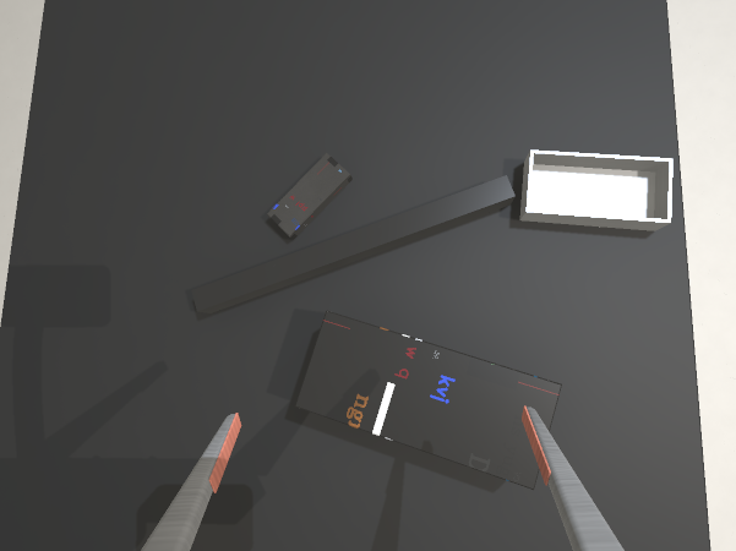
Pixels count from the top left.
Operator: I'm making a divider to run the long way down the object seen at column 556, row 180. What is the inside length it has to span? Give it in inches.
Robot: 3.4
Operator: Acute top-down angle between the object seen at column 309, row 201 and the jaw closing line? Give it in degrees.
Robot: 45
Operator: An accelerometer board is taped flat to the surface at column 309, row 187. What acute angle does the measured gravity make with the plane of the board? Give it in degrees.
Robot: 90
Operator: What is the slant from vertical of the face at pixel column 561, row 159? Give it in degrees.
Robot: 4
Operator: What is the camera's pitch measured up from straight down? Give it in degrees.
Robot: 13
